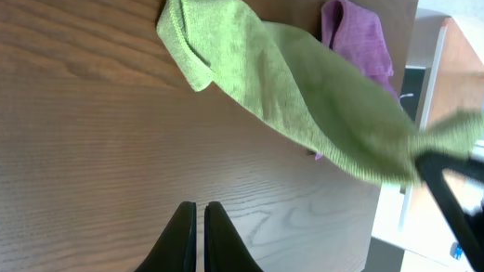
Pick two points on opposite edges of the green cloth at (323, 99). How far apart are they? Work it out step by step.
Real span ≈ 23.0 cm
Edges: (158, 22), (428, 149)
Span in the image = √((428 − 158)² + (149 − 22)²) = 298 px
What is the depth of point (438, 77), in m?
1.018
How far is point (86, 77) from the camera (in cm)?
24.7
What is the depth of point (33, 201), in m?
0.236
